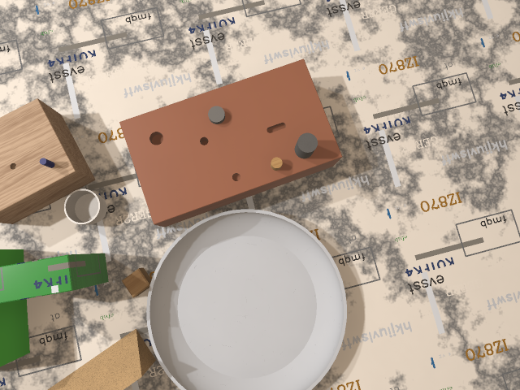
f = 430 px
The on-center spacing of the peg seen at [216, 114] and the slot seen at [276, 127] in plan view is 0.06 m.
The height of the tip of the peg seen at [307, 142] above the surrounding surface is 0.03 m.
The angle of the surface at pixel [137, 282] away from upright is 90°.
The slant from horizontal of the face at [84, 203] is 0°.
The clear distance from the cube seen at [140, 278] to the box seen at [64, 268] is 0.02 m.
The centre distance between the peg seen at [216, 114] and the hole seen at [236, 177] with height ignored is 0.07 m.
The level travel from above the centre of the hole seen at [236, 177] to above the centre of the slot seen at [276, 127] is 0.07 m.
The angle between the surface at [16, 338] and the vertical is 0°.
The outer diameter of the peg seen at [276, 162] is 0.01 m.
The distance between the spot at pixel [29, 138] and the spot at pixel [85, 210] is 0.09 m.
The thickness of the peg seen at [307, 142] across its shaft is 0.02 m.
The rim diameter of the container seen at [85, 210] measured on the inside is 0.03 m.
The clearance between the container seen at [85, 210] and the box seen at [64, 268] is 0.03 m.
